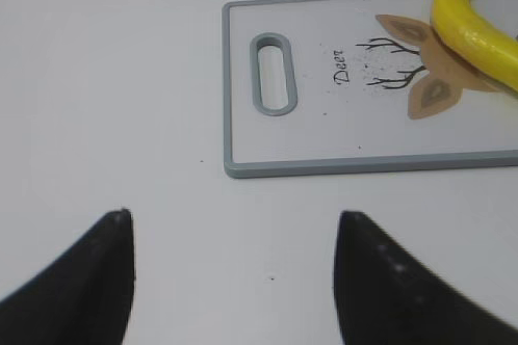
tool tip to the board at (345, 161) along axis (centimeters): 27.1
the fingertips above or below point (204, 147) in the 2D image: below
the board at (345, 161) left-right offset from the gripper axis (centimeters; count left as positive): -9.4
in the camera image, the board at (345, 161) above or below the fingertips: above
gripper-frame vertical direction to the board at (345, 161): down
